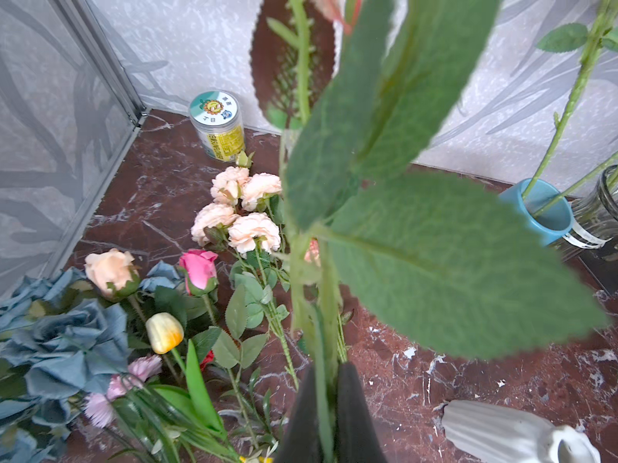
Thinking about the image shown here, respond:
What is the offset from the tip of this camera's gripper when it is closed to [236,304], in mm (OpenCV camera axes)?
(-108, 45, 280)

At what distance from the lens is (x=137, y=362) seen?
1.014ft

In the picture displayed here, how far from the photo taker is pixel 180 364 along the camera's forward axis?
1.074ft

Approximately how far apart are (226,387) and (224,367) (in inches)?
2.32

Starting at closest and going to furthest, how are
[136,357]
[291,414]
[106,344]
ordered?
[291,414] → [106,344] → [136,357]

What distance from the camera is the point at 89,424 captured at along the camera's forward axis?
0.349 m

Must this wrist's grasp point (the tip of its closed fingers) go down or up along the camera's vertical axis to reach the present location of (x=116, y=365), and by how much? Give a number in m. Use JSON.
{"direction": "down", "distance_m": 0.079}

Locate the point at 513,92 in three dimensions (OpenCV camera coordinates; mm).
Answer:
(360, -229, 422)

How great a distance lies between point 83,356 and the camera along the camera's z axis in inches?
10.31

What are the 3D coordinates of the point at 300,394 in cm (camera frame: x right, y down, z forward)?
(-0.2, 4.5, 7.8)

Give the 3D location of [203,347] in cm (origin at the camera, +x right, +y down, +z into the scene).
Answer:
(-12.8, 13.4, 33.3)

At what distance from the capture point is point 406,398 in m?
0.382

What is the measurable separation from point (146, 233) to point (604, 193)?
2.185 feet

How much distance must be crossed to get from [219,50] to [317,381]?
0.526 meters

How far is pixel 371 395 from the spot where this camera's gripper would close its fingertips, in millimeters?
347

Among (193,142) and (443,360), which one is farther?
(193,142)

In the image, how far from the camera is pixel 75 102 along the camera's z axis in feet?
1.556

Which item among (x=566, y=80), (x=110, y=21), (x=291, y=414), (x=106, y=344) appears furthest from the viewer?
(x=110, y=21)

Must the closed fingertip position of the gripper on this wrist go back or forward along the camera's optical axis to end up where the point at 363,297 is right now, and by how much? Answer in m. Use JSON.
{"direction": "back", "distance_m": 0.026}

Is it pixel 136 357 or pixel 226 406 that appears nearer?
pixel 136 357

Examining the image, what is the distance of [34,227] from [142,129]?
22.9 centimetres

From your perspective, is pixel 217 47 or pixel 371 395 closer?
pixel 371 395

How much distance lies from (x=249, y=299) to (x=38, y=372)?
0.687ft

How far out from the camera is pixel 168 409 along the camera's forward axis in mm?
288

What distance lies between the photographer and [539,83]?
401mm

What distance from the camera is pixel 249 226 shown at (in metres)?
0.405

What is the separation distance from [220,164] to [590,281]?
78.1cm
